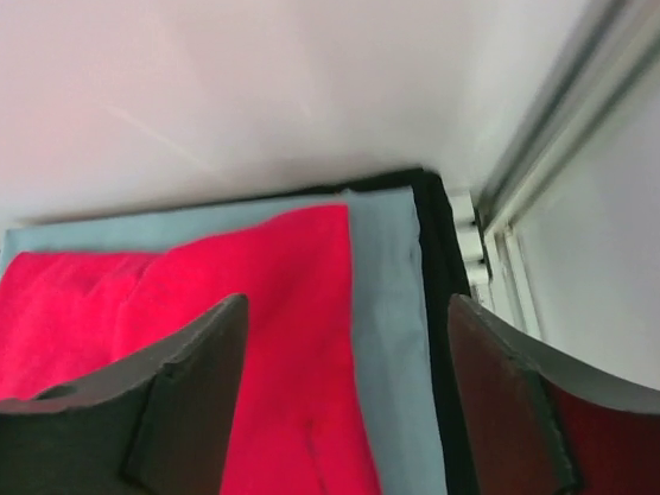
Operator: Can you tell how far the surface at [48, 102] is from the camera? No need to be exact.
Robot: It's roughly 20 cm from the lens.
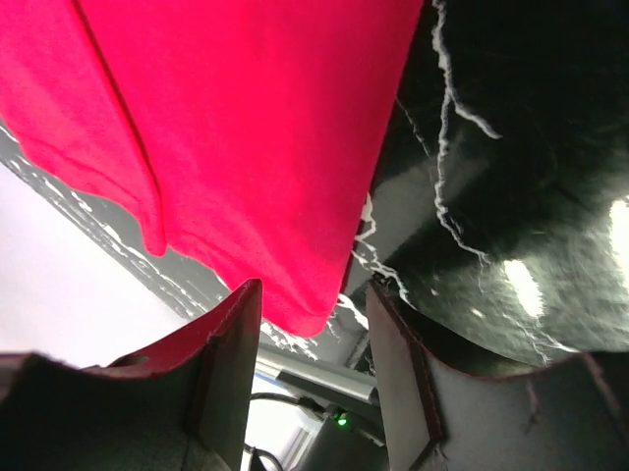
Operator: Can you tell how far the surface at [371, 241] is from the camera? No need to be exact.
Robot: It's roughly 13 cm from the lens.
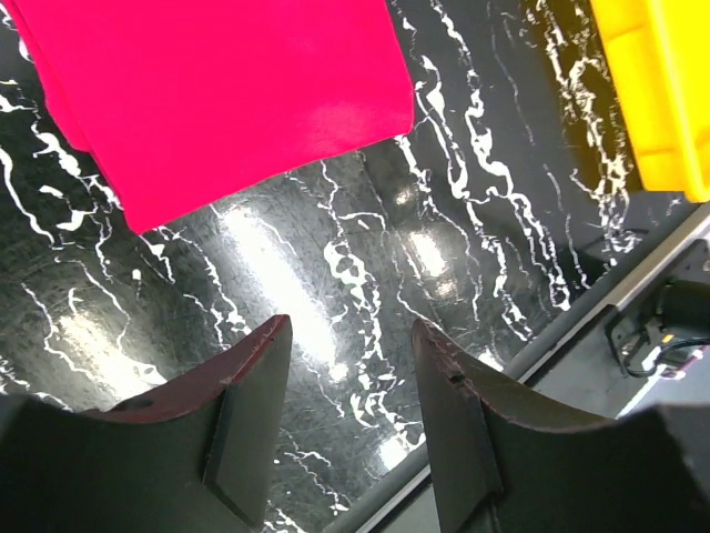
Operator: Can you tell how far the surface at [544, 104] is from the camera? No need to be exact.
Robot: It's roughly 41 cm from the lens.
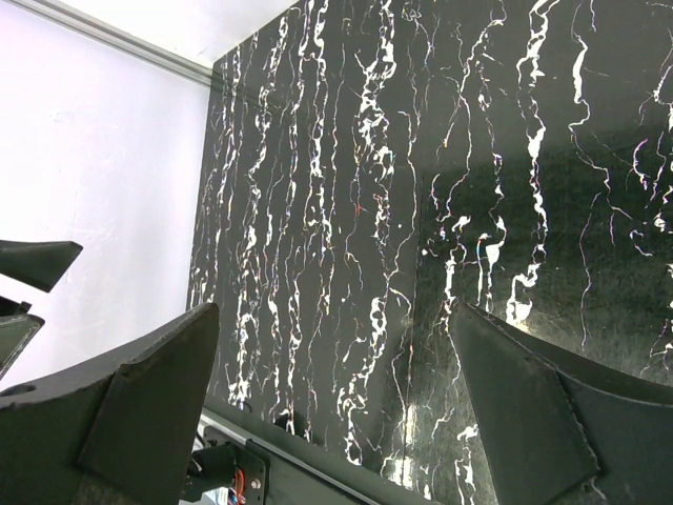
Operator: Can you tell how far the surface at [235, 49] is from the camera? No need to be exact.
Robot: It's roughly 86 cm from the lens.
